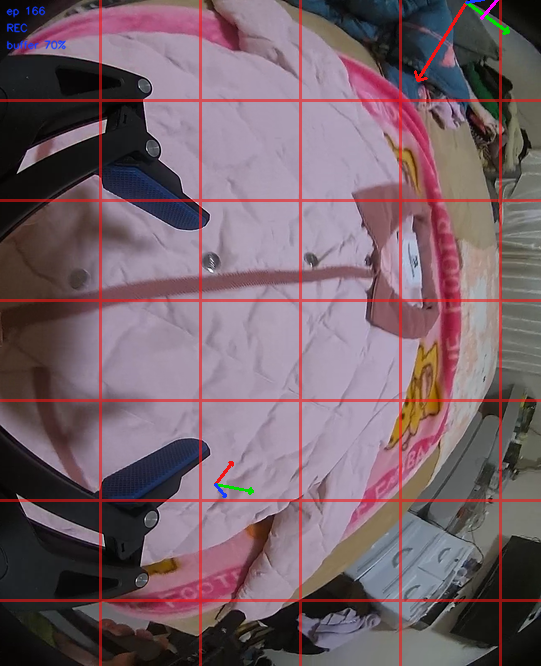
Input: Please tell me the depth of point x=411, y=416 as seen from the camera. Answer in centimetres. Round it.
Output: 43
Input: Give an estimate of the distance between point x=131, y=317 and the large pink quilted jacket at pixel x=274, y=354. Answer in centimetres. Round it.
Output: 12
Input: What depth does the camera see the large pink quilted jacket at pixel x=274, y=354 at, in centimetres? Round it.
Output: 22
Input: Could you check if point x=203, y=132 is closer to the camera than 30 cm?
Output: yes
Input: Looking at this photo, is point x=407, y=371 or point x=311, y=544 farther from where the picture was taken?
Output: point x=407, y=371
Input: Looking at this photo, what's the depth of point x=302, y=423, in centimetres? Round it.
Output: 24
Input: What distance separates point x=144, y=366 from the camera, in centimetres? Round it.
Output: 16
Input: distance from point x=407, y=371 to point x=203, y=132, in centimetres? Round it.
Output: 40
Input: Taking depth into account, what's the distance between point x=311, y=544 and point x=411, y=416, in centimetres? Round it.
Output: 31
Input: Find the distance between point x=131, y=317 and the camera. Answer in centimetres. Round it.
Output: 15
